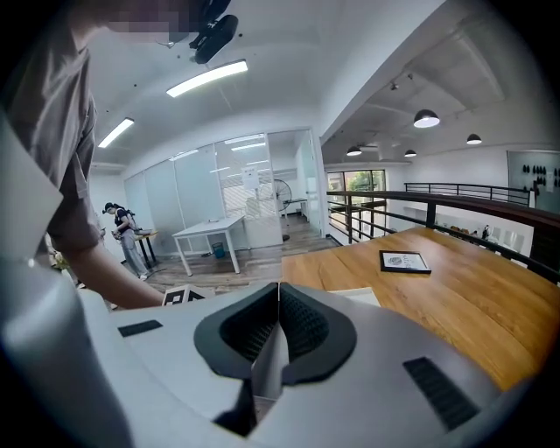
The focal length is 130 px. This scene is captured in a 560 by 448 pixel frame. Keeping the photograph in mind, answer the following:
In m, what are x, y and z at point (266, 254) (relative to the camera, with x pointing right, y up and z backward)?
(-0.268, -0.627, -2.429)

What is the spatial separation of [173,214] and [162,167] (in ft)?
3.855

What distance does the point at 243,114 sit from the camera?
219.8cm

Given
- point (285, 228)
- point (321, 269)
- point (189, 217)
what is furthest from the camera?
point (285, 228)

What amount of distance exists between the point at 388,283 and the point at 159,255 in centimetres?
450.5

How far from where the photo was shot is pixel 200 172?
2.436m

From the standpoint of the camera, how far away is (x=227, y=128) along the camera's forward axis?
225.8 centimetres

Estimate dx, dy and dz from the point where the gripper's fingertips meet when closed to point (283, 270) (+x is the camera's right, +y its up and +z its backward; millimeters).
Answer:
(21, -163, -443)

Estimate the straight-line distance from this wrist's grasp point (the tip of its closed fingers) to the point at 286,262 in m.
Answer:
0.531

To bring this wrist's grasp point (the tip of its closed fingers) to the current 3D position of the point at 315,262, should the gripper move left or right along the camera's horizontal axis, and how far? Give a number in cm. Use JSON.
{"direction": "right", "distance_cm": 16.2}

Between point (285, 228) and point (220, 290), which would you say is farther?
point (285, 228)

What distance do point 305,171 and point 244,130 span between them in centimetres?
161.3

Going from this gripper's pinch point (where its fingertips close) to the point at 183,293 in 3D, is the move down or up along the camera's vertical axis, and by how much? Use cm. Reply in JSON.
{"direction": "down", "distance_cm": 5.3}

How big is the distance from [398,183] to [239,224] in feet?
25.407

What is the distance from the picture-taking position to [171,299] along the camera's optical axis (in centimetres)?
15.1

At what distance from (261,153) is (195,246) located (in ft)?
8.170

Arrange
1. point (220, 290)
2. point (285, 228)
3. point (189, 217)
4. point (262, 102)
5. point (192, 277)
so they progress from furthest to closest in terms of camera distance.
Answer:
1. point (285, 228)
2. point (189, 217)
3. point (262, 102)
4. point (192, 277)
5. point (220, 290)

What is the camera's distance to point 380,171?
5.618 m

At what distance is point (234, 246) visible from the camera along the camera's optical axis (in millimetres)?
2732

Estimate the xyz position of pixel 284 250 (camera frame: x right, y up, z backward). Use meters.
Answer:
(0.077, -0.566, -2.466)

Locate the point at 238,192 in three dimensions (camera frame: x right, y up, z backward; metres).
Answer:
(-0.838, 0.570, -2.530)

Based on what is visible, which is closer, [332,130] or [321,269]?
[321,269]

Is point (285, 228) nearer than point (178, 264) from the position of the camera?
No

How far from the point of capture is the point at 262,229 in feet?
8.802

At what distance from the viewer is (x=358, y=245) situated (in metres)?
0.639

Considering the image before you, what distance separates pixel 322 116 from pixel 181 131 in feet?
9.857

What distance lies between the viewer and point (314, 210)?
2964 millimetres
